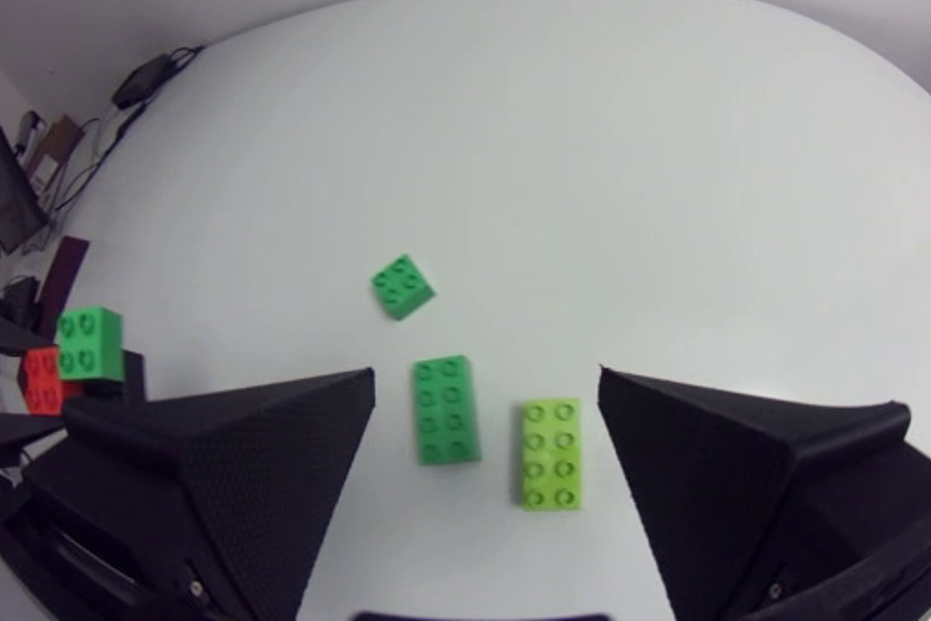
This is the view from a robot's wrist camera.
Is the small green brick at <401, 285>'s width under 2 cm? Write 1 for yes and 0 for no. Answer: 0
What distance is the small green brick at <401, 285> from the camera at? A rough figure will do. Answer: 11 in.
